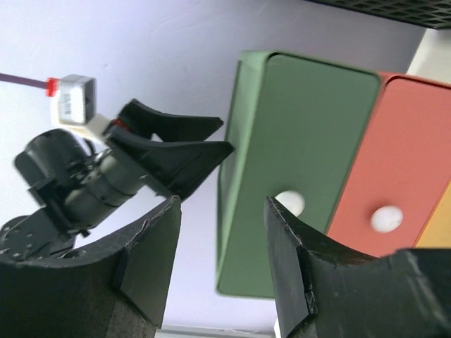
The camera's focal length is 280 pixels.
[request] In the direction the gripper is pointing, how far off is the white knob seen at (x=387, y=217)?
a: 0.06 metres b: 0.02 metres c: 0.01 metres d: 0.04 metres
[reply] b
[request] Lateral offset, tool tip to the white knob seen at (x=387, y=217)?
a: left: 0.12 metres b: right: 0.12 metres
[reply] b
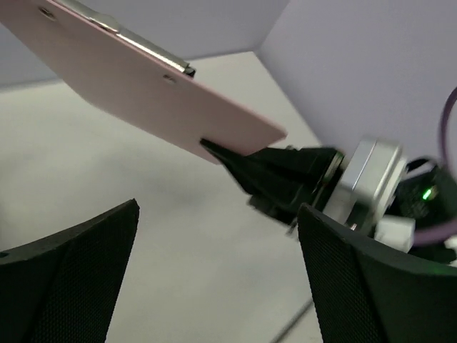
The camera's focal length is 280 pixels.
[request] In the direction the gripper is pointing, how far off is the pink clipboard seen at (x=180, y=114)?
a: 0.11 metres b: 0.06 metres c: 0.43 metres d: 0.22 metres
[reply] a
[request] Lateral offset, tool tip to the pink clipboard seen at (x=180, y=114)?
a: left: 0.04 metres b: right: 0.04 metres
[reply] a
